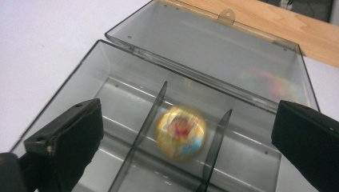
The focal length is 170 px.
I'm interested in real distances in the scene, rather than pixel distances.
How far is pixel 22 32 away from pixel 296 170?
0.307m

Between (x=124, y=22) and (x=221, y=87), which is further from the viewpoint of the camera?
(x=124, y=22)

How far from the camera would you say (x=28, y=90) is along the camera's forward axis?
166 millimetres

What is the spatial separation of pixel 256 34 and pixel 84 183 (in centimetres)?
23.7

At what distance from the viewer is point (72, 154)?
0.063 metres

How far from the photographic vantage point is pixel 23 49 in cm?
18.4

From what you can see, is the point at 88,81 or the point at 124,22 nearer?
the point at 88,81

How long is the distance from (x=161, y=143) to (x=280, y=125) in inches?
3.57

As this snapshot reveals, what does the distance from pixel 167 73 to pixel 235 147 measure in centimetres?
8.8

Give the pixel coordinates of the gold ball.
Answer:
(181,132)

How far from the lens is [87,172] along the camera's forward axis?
14.0cm

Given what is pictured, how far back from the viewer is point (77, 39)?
0.192m

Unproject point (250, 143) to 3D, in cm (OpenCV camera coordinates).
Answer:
(7.2, 4.3, 15.4)

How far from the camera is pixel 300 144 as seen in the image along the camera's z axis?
0.073 meters

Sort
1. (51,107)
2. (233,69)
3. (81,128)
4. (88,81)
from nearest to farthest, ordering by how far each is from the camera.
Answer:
(81,128) < (51,107) < (88,81) < (233,69)

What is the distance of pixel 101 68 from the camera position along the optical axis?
15.5 cm

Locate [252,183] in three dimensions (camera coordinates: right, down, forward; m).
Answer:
(0.068, 0.072, 0.142)

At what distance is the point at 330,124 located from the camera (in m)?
0.065
